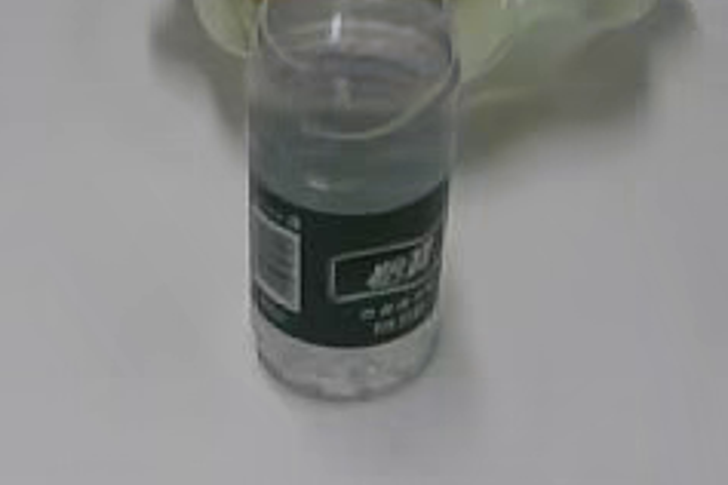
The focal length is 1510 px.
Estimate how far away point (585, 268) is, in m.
0.509
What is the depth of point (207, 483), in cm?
45.3
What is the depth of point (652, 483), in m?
0.447
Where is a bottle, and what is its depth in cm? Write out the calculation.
Pixel: (354, 78)
Edges: (250, 98), (456, 98)
Size in the image = 456 - 250 = 206 px
True size: about 5.5 cm
Distance from the camera = focal length * true size / size in the image = 1510 * 5.5 / 206 = 40.3 cm
